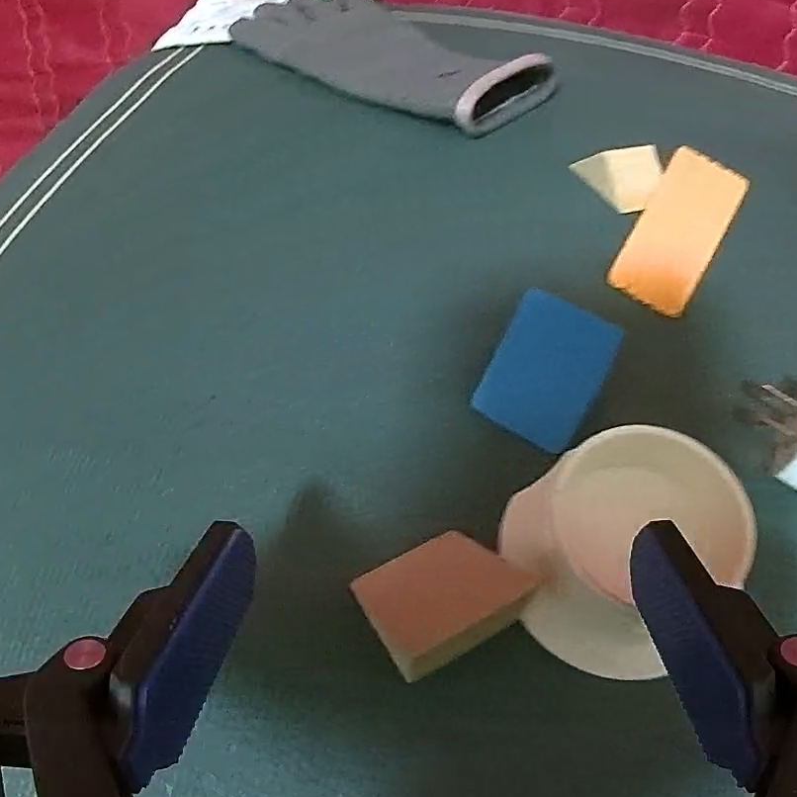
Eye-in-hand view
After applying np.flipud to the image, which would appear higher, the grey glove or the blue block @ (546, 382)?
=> The blue block
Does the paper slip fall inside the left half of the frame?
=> Yes
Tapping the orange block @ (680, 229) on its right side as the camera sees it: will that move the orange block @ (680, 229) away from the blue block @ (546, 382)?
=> No
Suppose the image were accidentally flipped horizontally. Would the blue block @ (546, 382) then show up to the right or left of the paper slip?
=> Left
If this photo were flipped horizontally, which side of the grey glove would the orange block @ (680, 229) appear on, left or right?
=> Left
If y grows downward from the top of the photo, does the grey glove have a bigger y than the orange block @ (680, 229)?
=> No
